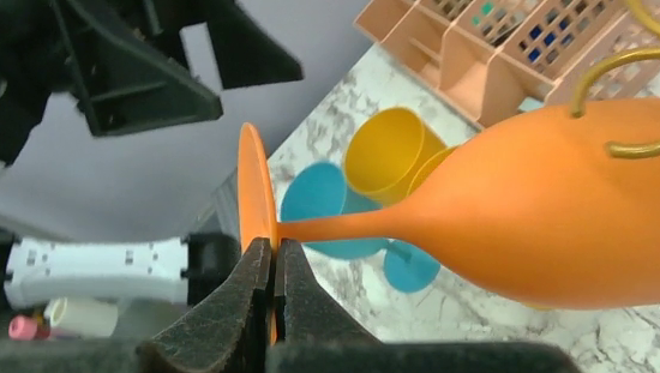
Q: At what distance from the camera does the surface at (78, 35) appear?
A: Around 0.286 m.
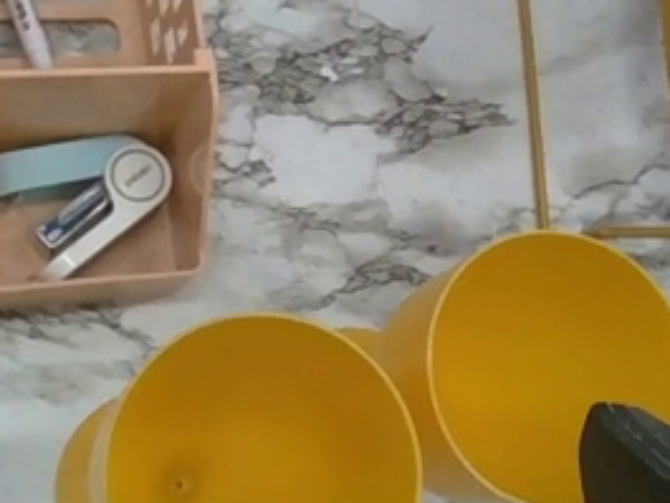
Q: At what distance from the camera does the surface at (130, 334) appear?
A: Around 0.436 m.
